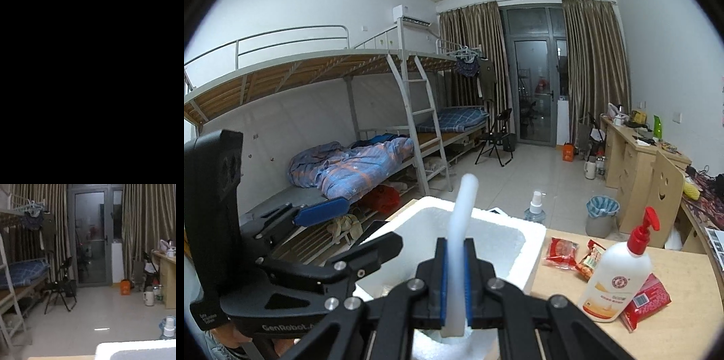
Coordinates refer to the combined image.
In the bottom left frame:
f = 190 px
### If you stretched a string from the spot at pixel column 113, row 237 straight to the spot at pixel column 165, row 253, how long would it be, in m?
1.351 m

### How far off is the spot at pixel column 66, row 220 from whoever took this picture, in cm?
355.6 cm

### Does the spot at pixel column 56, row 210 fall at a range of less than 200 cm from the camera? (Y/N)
N

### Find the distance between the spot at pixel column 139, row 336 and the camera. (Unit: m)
1.827 m

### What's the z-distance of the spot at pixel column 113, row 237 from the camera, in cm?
368.8 cm

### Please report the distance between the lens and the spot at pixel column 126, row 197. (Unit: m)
3.373 m

